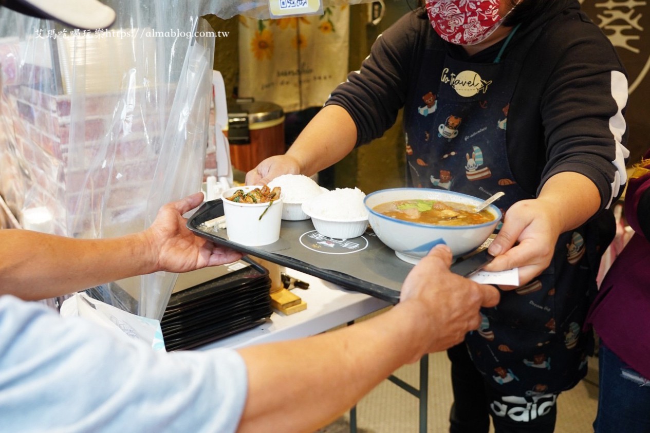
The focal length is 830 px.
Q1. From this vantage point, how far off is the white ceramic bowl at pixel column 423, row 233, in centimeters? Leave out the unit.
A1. 114.3

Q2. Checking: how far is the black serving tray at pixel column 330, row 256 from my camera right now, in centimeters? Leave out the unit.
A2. 122.7

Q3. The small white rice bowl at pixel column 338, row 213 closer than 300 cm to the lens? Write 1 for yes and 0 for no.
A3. 1

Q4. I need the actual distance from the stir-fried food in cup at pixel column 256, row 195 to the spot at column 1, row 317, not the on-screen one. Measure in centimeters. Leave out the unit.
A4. 50.4

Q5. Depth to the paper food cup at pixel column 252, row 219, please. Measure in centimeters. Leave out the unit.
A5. 124.6

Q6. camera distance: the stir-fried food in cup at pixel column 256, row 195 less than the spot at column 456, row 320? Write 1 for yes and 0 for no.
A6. 0

